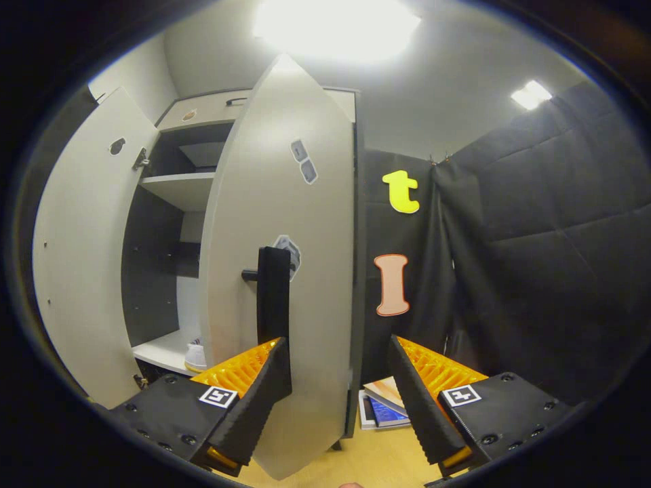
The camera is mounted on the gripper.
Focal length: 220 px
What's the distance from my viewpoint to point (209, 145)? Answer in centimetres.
52.4
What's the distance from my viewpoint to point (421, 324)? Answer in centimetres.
85.2
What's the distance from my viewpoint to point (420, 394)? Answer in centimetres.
6.9
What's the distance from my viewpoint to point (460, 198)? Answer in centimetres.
84.3
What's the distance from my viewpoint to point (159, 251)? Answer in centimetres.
48.9
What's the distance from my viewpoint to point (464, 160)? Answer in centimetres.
82.4
